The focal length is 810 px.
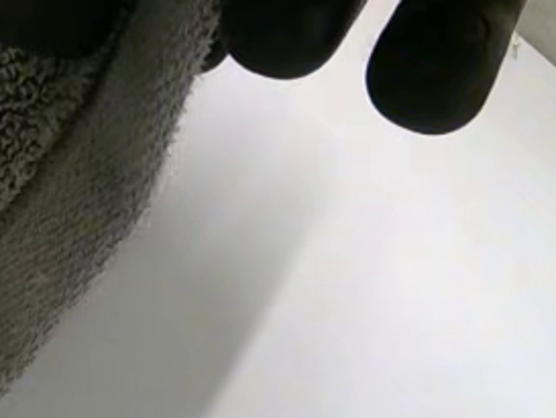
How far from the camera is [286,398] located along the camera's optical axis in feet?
0.674

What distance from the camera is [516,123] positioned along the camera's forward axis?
0.439m

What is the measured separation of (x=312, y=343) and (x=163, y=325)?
48 mm

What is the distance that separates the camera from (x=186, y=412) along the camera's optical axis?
0.603ft

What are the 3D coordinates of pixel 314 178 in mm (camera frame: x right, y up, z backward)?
(12, 11, -276)

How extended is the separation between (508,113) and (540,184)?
0.180 ft

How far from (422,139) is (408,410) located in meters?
0.147

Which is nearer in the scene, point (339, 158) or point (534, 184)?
point (339, 158)

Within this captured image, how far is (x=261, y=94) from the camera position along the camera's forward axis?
28.9 centimetres

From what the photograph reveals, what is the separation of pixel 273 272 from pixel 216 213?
0.023 meters

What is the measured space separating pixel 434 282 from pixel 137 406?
0.447ft

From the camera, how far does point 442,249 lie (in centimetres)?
30.0

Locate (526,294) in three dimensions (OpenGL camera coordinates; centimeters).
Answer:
(9.3, -3.2, -32.1)

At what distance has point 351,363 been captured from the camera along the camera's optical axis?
0.751 feet

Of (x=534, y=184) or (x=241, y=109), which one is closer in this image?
(x=241, y=109)

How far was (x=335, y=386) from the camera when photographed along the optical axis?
0.220m

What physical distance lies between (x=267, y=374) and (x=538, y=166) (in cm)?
25.8

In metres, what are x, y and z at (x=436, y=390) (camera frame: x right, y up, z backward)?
(0.045, -0.052, -0.247)

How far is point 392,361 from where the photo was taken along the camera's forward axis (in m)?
0.241

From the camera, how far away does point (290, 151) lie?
27.6 cm
